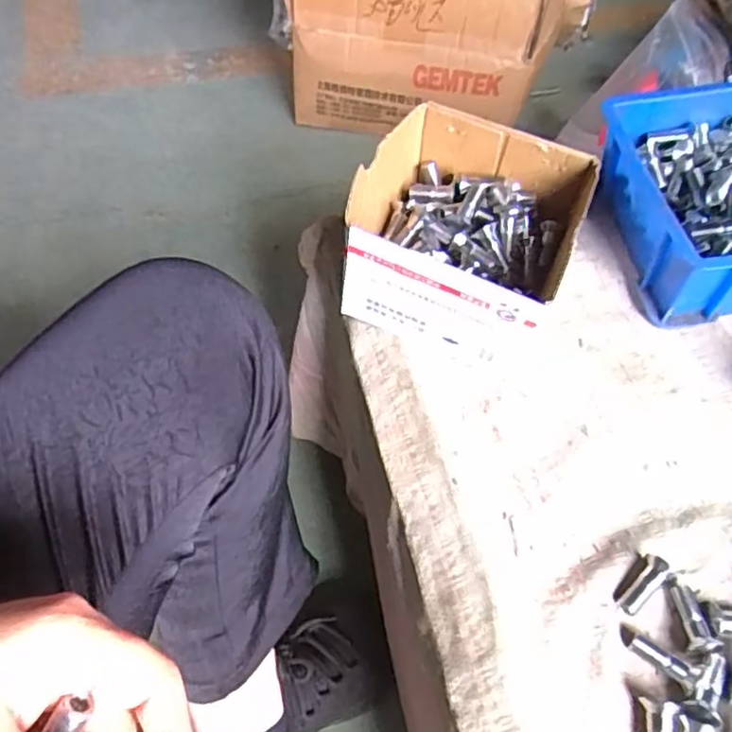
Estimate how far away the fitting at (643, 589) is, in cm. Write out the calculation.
Endpoints: (663, 559), (617, 607)
Real size ~ 3.7 cm
Size in pixels = sqrt((663 - 617)**2 + (607 - 559)**2) = 66 px
Focal length ~ 650 px
Depth = focal length * real size / size in pixels = 650 * 3.7 / 66 = 36.4 cm
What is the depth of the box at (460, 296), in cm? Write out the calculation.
Endpoints: (349, 195), (567, 268)
Real size ~ 15.9 cm
Size in pixels = sqrt((567 - 349)**2 + (268 - 195)**2) = 230 px
Depth = focal length * real size / size in pixels = 650 * 15.9 / 230 = 44.9 cm
